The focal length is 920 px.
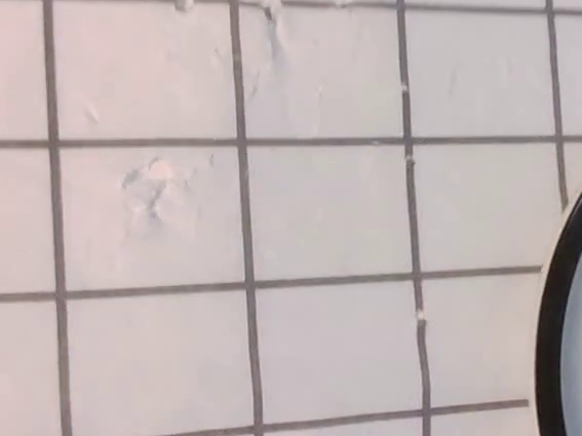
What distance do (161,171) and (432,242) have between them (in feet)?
0.25

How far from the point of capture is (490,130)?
0.889 feet

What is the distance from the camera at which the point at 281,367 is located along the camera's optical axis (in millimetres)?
254

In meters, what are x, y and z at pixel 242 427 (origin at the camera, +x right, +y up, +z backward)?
(-0.013, -0.056, -0.251)

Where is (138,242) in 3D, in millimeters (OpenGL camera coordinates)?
(-40, -7, -253)

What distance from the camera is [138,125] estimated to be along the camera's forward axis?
0.26m

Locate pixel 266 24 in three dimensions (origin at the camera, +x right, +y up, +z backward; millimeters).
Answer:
(-6, 54, -265)

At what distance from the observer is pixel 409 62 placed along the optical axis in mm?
270

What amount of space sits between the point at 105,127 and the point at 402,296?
9.2 cm

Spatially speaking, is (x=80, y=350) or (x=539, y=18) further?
(x=539, y=18)

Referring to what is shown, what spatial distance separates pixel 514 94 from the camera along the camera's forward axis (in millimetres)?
273

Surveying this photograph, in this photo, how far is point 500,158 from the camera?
0.887ft

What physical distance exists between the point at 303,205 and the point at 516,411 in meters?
0.09

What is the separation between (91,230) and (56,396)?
0.04m

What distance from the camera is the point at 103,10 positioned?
0.853ft

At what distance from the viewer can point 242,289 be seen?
0.839 feet

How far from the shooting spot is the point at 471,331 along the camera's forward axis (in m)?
0.26

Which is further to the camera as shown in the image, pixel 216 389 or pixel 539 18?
pixel 539 18

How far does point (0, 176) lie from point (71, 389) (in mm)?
57

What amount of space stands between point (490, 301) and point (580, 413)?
4.2 centimetres
